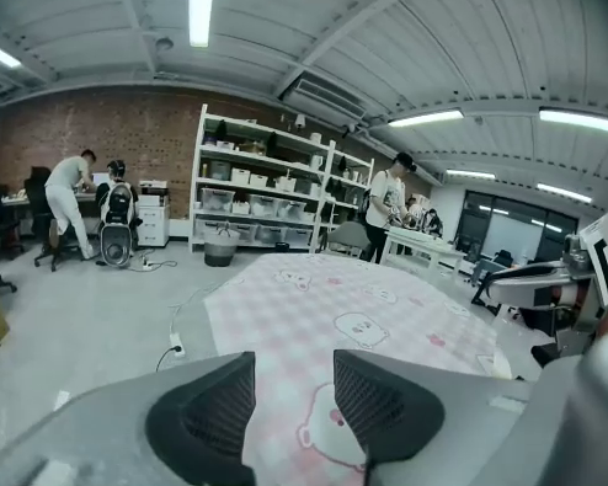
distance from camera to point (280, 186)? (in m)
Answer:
2.819
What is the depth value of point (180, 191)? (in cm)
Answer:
261.1
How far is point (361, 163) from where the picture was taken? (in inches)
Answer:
128.0
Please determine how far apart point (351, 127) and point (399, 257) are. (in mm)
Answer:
2706
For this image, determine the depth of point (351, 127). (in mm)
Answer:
3216
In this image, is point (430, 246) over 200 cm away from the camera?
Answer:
no
